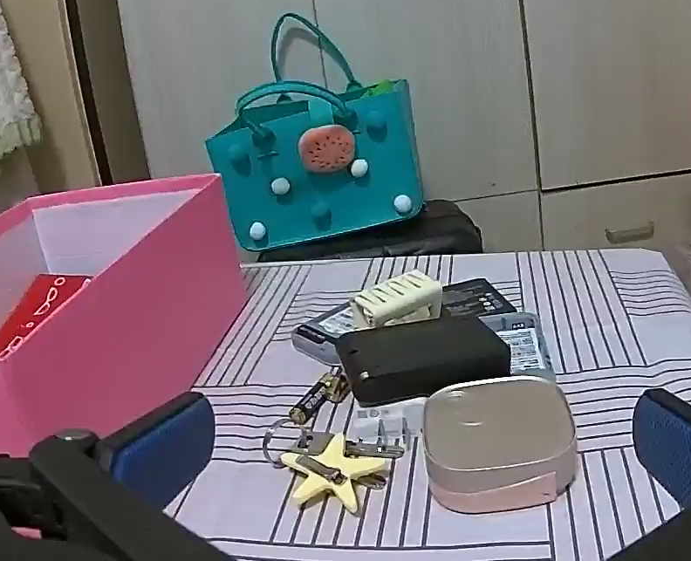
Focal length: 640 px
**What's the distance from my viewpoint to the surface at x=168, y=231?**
40.8 centimeters

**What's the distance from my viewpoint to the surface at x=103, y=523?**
6.9 centimeters

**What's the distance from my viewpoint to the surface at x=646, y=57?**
103.5 centimeters

